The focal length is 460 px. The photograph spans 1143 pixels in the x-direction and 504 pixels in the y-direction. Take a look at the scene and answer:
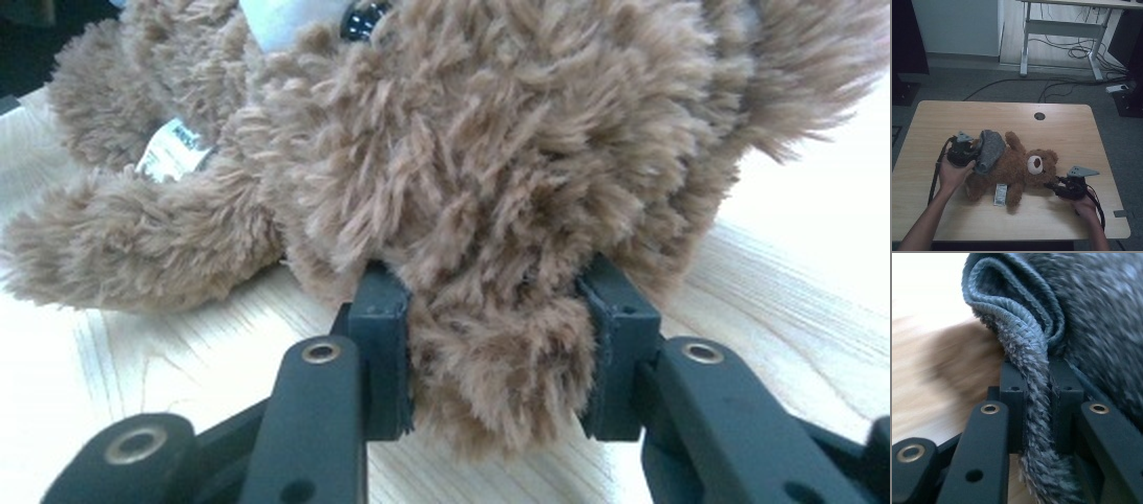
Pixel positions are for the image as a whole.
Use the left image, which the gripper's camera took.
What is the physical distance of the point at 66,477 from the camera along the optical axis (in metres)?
0.05

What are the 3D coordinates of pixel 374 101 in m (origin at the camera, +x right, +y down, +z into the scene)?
(-0.012, -0.025, 0.077)

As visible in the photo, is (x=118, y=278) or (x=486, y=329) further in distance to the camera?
(x=118, y=278)

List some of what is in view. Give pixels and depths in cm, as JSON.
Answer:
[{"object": "bear", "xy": [493, 158], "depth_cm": 7.5}]

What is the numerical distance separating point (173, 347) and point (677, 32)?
7.11 inches

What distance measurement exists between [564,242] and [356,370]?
0.04 metres

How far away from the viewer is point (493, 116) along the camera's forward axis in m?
0.07

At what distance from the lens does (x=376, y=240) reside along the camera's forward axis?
0.267 ft

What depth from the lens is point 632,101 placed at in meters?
0.07

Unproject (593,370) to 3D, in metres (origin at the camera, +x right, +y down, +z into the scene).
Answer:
(0.025, 0.020, 0.077)

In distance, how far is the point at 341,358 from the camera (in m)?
0.07

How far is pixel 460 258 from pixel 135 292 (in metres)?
0.14

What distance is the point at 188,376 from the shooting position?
15.6 cm

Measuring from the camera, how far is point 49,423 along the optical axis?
157 mm

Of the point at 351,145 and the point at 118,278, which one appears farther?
the point at 118,278

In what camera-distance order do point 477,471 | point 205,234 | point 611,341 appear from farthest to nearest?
point 205,234, point 477,471, point 611,341

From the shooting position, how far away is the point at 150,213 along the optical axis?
152 millimetres
